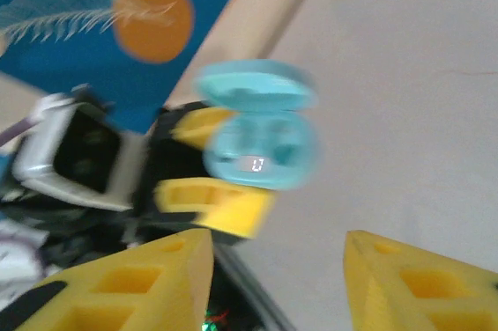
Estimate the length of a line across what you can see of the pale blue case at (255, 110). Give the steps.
Real size ~ 6.0 cm
Endpoints: (253, 59), (260, 187)
Apparent size = sqrt((260 - 253)**2 + (187 - 59)**2) = 128 px
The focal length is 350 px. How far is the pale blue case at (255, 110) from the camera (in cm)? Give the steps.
Depth = focal length * real size / apparent size = 350 * 6.0 / 128 = 16.4 cm
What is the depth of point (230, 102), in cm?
18.2
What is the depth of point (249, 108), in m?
0.182
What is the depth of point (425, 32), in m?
0.533
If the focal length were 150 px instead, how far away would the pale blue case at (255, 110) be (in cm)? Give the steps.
Depth = focal length * real size / apparent size = 150 * 6.0 / 128 = 7.0 cm
